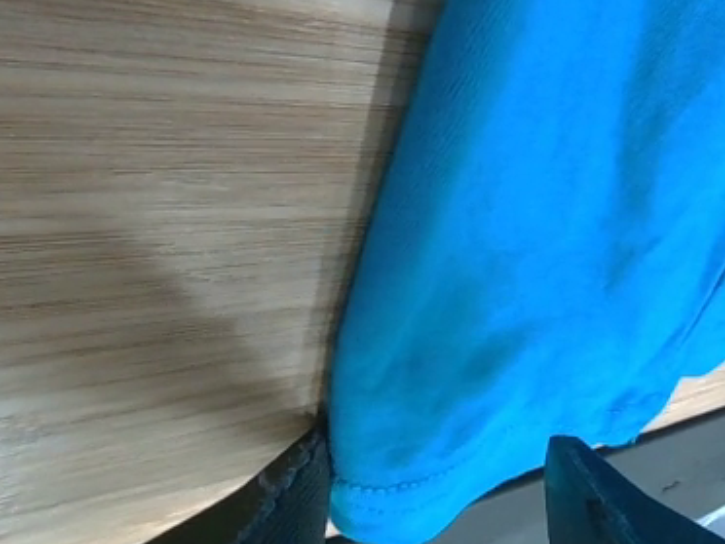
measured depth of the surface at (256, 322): 0.116 metres
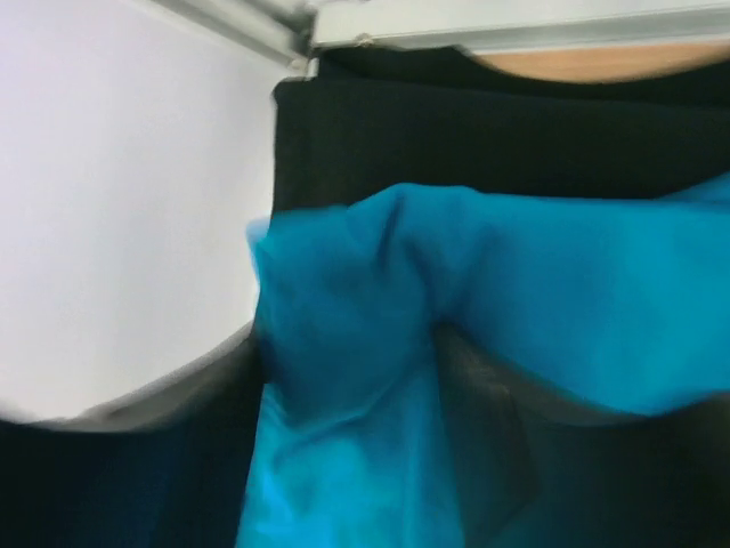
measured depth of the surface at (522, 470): 0.068 metres
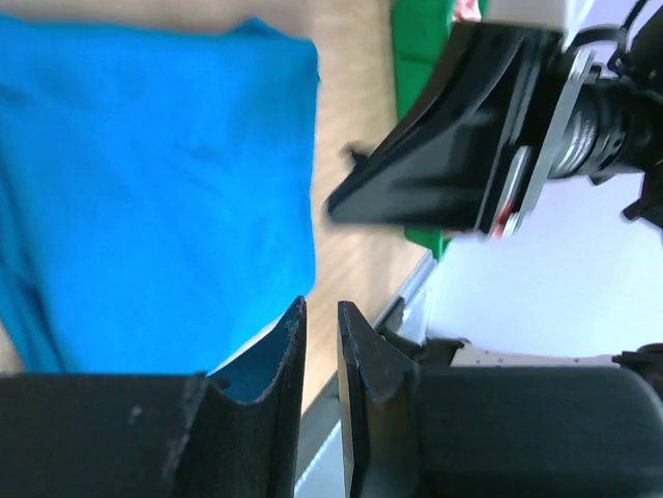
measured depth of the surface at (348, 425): 0.077 metres
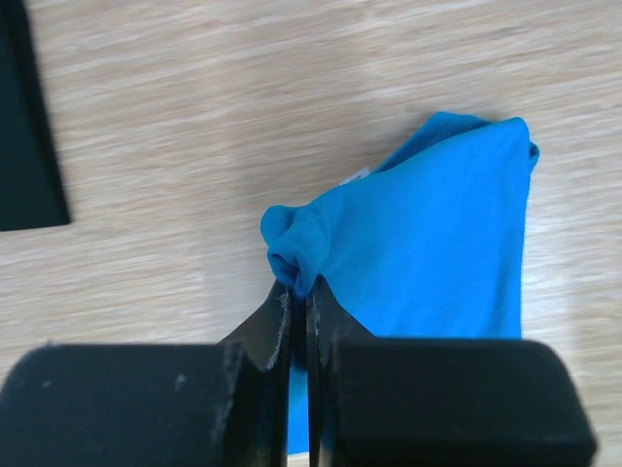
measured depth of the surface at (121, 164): 0.276 metres
